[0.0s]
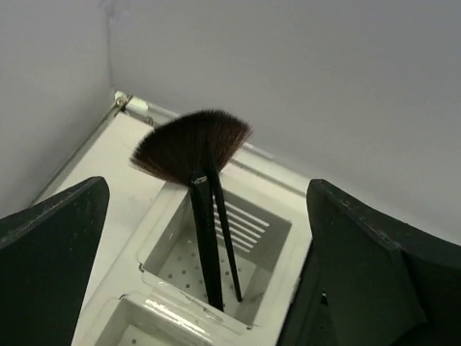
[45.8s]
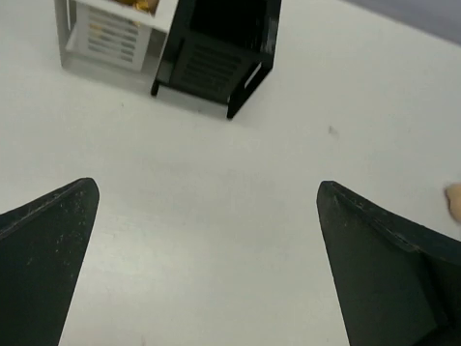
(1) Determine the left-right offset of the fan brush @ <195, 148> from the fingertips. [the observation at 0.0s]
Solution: left by 1.2 cm
